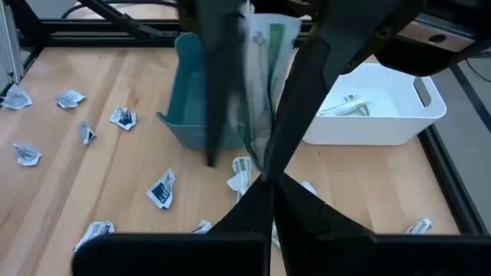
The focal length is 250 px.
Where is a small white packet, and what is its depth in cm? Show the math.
Location: (159, 192)
Opposite edges: (157, 181), (173, 197)
Span in the image = √((173 - 157)² + (197 - 181)²) = 23 px
True span ≈ 3.3 cm
Distance = focal length · true span / span in the image = 250 · 3.3 / 23 = 35.9 cm
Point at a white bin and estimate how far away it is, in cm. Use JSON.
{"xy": [400, 117], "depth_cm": 33.3}
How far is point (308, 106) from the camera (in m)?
0.089
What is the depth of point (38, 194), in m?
0.351
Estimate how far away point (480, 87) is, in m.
1.810
